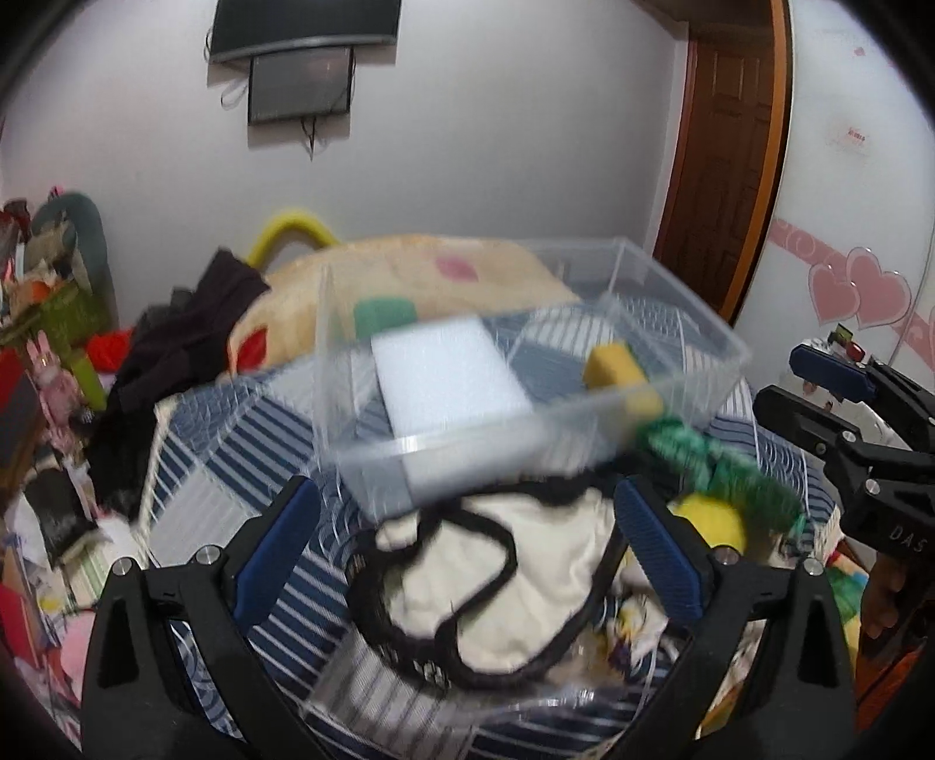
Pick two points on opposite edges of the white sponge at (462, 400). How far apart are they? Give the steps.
Actual size ≈ 7.7 cm
Edges: (390, 422), (520, 384)
Apparent size = √((520 − 390)² + (422 − 384)²) = 135 px
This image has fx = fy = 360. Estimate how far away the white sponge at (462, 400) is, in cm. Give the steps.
Depth = focal length × actual size / apparent size = 360 × 7.7 / 135 = 20.5 cm
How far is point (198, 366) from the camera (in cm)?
52.3
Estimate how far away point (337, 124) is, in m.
1.073
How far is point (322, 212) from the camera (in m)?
1.280
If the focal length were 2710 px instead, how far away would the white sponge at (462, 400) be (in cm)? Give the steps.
Depth = focal length × actual size / apparent size = 2710 × 7.7 / 135 = 154.6 cm
